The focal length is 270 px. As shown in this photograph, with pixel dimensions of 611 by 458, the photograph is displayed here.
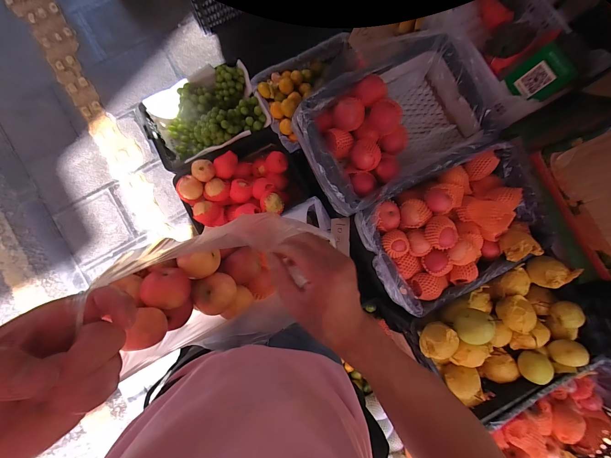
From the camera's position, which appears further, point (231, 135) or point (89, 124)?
point (89, 124)

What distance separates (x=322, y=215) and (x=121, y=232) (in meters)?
1.02

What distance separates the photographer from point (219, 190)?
111.7 cm

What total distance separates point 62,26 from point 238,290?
187.2 cm

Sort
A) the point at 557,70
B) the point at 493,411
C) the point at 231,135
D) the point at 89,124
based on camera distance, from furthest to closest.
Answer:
1. the point at 89,124
2. the point at 231,135
3. the point at 493,411
4. the point at 557,70

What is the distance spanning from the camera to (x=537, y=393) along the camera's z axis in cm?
79.9

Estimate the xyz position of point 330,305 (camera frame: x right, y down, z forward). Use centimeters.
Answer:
(2.4, 7.4, 26.1)

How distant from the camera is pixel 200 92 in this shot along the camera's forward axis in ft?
3.75

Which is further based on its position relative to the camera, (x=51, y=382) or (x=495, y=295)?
(x=495, y=295)

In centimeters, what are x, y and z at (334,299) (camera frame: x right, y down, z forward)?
(2.8, 6.8, 26.3)

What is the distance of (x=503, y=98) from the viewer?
0.83m

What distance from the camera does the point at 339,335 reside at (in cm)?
27.9

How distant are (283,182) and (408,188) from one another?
60.3 cm

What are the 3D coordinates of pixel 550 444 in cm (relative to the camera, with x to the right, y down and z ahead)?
(76.9, 67.7, 85.0)

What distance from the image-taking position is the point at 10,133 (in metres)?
1.37

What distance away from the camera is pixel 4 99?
4.465 ft

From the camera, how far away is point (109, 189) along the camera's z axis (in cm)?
136.8

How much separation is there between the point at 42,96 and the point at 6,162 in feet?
1.29

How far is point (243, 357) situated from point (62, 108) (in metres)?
1.72

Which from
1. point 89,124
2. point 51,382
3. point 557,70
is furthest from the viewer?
point 89,124

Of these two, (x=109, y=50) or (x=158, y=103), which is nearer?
(x=158, y=103)

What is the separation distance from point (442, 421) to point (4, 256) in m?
2.13

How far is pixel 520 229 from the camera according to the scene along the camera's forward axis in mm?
863
